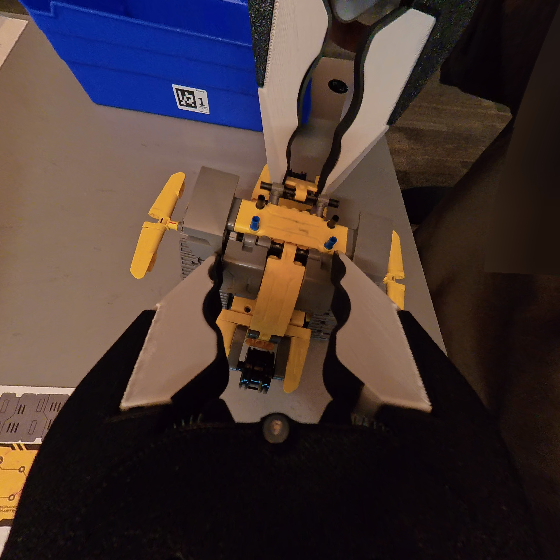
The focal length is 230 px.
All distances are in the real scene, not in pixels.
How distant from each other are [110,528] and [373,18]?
0.719ft

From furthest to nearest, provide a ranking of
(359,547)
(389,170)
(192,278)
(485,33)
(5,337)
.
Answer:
(389,170)
(485,33)
(5,337)
(192,278)
(359,547)

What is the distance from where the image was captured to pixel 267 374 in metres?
0.168

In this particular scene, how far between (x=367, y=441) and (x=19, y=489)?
281 mm

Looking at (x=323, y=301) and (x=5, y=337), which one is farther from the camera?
(x=5, y=337)

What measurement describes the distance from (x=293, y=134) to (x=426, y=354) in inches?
5.19

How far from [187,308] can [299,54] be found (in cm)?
12.8

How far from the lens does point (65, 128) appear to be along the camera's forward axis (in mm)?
293

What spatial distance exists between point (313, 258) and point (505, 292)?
0.683 feet

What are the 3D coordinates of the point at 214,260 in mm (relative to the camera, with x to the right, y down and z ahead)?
(-34, -10, 123)

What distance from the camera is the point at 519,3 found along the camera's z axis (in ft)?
0.696

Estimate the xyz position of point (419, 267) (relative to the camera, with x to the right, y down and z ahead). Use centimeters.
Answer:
(17.7, -1.5, 29.7)

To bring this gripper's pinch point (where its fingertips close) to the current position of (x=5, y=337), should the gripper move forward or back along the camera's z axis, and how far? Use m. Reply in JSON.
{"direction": "forward", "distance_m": 0.058}

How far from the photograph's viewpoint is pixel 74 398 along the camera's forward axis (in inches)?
2.43

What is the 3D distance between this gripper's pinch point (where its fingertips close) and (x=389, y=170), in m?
0.295

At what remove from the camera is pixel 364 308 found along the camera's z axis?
92 mm

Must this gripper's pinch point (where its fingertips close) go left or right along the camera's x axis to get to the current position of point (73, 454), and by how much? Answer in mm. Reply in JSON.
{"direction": "left", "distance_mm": 45}

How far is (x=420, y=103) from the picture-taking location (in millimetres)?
1637

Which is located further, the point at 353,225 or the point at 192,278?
the point at 353,225

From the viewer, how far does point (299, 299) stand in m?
0.155

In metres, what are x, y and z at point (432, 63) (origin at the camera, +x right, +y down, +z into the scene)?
(0.072, -0.103, 0.112)

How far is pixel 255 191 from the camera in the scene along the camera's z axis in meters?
0.180

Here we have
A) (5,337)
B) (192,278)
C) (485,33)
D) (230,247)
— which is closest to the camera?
(192,278)

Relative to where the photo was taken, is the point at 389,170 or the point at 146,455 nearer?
the point at 146,455

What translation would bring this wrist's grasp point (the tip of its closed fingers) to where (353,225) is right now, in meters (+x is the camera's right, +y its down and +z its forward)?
(0.094, -0.055, 0.149)

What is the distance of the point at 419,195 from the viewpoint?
17.78 inches

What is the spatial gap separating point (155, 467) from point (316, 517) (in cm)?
3.1
